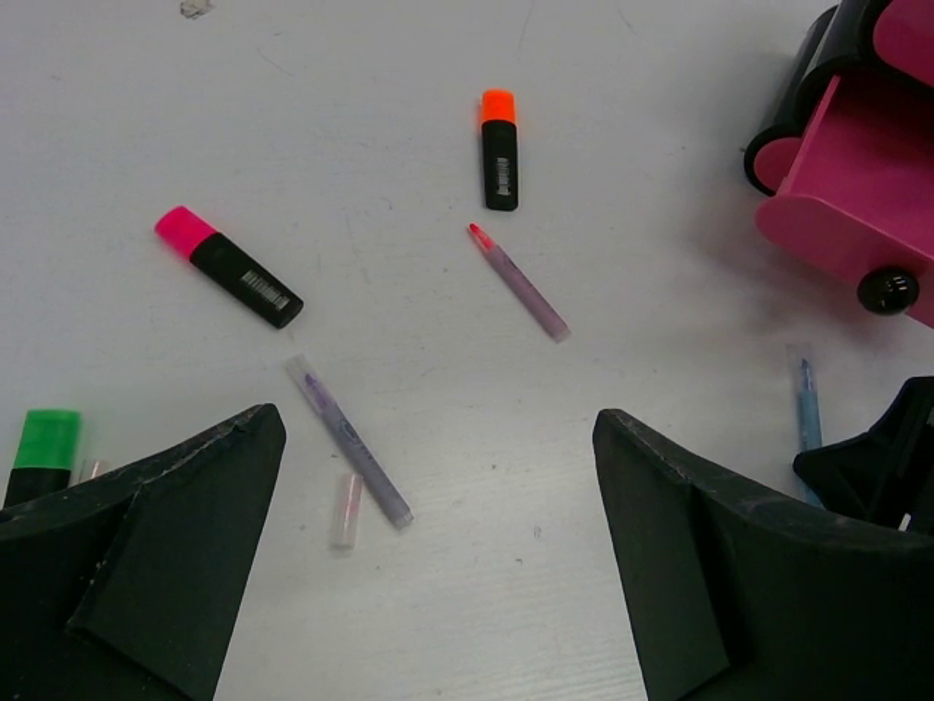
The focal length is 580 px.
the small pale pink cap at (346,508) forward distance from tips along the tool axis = 55 millimeters
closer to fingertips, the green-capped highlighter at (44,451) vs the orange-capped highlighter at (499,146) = The green-capped highlighter
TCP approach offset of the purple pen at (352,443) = 90 millimeters
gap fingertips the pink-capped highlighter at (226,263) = 257 millimeters
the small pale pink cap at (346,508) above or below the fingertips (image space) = Below
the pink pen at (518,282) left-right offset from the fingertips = 47 millimeters right
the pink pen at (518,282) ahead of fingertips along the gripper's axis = 206 millimeters
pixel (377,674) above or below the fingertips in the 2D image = Below
